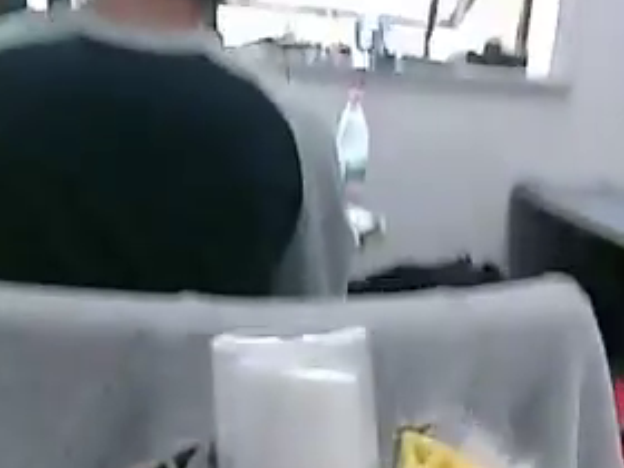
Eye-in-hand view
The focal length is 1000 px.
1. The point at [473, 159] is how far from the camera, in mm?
2615mm.
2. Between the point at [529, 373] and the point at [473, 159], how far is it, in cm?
199cm.
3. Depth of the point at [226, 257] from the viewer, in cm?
86cm.
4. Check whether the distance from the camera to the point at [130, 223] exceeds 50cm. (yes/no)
Yes.
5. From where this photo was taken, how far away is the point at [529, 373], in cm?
66cm.
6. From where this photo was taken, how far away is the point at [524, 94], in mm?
2623mm.
